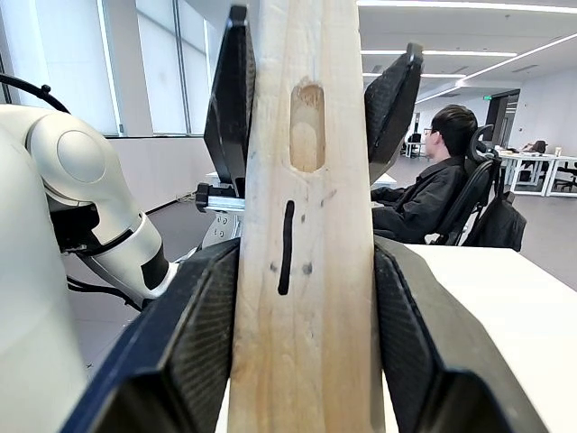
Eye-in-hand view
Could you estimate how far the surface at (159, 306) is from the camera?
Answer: 5.8 centimeters
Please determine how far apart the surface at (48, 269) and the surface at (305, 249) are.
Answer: 24.9 centimeters
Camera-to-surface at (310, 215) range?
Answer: 8.1 centimeters
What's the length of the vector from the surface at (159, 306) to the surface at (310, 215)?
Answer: 4.5 centimeters
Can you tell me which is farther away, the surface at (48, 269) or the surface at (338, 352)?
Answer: the surface at (48, 269)
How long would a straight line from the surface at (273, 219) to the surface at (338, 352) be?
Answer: 4.1 centimeters
